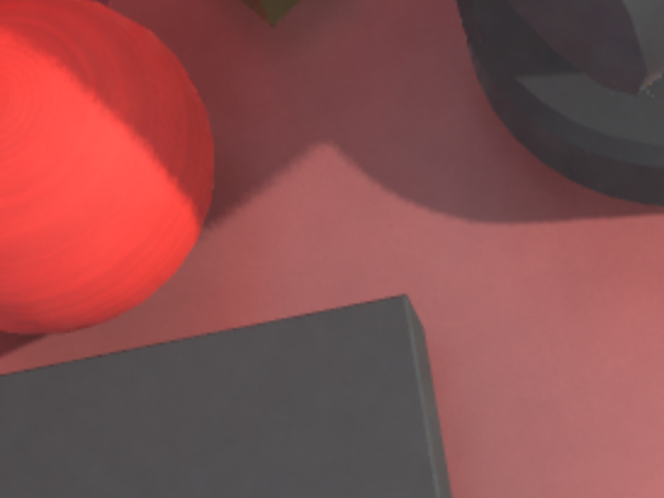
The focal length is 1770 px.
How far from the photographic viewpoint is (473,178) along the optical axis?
0.453 meters

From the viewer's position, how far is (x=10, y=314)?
16.32 inches

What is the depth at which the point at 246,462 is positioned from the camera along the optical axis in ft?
1.336

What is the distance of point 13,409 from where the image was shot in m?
0.422

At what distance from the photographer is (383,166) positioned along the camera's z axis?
0.459m

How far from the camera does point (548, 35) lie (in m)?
0.393
